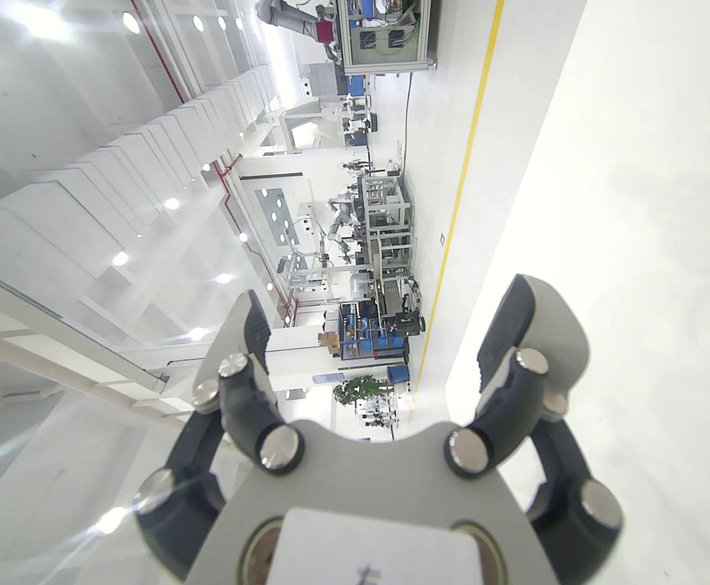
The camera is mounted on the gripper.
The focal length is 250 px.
Is the spot at pixel (129, 170) more remote from the camera than the spot at pixel (298, 191)?
No

Is the spot at pixel (458, 409) more remote from the camera than the spot at pixel (374, 181)?
No

Is the spot at pixel (488, 29) more remote from the camera than the spot at pixel (101, 393)?
No

I'd like to know the distance between the spot at pixel (298, 191) and the spot at pixel (101, 393). Use feet. Round it. Say it as you would aloud.
Seventeen feet

The spot at pixel (606, 447) closer than 1.4 feet to the lens?
Yes

Determine the distance from the spot at pixel (606, 447) to the spot at pixel (488, 29). Use feet. Round it. Say it as you would aloud.
Seven feet

